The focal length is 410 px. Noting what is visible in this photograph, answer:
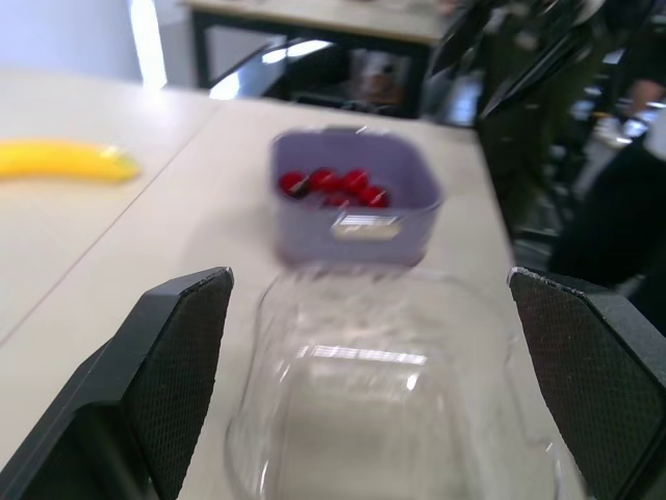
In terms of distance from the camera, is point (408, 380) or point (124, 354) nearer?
point (124, 354)

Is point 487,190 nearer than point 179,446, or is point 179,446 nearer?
point 179,446

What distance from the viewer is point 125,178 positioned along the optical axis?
0.435 m

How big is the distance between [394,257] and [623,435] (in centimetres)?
28.1

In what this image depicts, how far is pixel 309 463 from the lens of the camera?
23.3 cm

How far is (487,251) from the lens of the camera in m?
0.410

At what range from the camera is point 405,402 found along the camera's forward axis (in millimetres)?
270

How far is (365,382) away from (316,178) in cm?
21.9

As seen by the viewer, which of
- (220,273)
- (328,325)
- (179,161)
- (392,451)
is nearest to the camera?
(220,273)

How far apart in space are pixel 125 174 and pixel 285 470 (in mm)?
347

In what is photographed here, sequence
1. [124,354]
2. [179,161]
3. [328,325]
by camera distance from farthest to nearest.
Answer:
[179,161]
[328,325]
[124,354]

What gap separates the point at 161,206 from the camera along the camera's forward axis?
0.409 meters

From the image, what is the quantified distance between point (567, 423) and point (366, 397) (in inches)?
8.07

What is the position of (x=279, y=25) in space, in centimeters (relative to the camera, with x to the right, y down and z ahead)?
(-15.0, -61.6, 112.0)

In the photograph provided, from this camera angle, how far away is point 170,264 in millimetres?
346

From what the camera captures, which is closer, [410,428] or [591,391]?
[591,391]

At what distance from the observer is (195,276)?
8.8 cm

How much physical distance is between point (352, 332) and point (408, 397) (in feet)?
0.201

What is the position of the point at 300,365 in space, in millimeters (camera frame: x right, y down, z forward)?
(-23, 80, 283)

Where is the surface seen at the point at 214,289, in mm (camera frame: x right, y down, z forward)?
(-25, 8, 87)

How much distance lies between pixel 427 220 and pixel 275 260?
13.4cm

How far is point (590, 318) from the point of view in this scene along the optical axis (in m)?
0.070

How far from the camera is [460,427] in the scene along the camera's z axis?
261mm
